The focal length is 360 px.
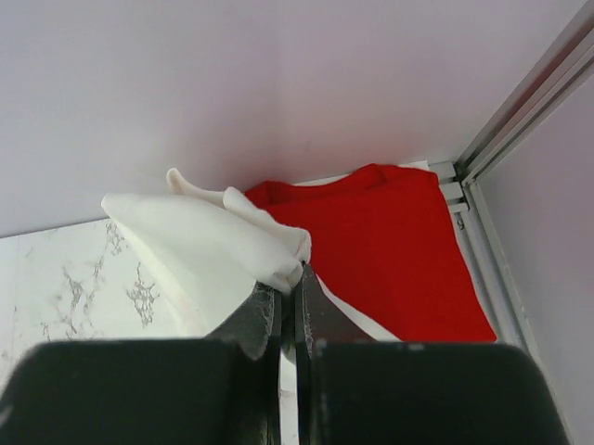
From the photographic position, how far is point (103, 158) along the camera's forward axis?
33.0cm

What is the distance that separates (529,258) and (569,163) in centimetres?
12.2

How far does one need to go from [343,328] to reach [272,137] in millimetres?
289

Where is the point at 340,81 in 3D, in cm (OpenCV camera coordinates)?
(3.6, -11.4, 28.9)

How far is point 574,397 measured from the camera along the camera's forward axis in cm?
37.1

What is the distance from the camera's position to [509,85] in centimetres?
33.5

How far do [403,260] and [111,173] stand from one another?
31.7 centimetres

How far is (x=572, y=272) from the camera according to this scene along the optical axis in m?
0.35

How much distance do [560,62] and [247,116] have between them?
26.3 centimetres

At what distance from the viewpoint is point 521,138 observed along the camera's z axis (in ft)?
1.24

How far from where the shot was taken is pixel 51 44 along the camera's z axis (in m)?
0.21

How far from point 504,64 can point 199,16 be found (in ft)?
0.83

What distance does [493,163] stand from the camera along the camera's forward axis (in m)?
0.43

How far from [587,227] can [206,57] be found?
348 millimetres

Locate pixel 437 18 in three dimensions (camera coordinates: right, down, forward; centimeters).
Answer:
(9.7, -14.0, 24.5)

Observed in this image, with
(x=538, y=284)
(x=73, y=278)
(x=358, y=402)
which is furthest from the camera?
(x=73, y=278)

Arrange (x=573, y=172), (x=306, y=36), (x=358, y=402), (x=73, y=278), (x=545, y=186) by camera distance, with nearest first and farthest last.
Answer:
(x=358, y=402)
(x=306, y=36)
(x=573, y=172)
(x=545, y=186)
(x=73, y=278)

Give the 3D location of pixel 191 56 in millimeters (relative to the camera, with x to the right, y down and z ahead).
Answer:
(-69, -111, 239)

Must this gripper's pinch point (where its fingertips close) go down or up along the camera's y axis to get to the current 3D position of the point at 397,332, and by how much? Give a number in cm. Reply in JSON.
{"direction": "down", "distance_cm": 9.2}

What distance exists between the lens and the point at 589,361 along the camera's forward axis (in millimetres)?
346

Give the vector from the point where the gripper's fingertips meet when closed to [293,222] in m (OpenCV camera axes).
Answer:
(0.000, -0.021, 0.268)

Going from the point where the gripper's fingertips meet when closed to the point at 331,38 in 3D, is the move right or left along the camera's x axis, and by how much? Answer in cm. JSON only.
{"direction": "right", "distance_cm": 2.7}

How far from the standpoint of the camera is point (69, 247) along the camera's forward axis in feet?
1.44

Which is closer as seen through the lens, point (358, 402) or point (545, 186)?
point (358, 402)

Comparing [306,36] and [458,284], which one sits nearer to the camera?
[306,36]

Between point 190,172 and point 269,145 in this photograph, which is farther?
point 190,172

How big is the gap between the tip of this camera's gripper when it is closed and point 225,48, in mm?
169
